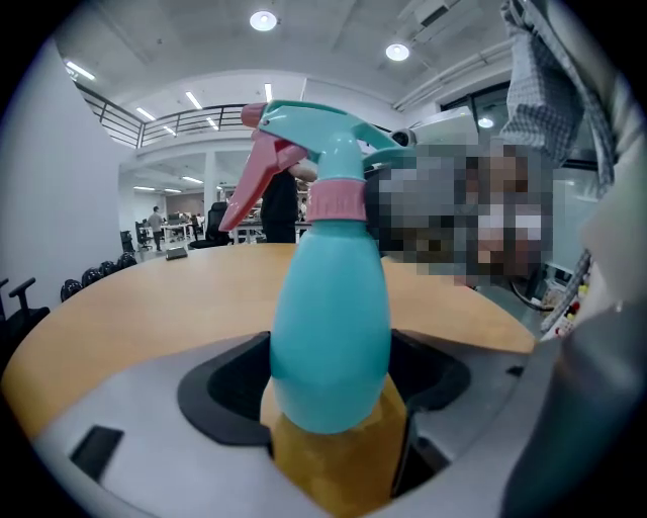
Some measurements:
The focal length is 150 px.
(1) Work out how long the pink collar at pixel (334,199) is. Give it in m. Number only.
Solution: 0.025
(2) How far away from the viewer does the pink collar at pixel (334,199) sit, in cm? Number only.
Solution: 6.5
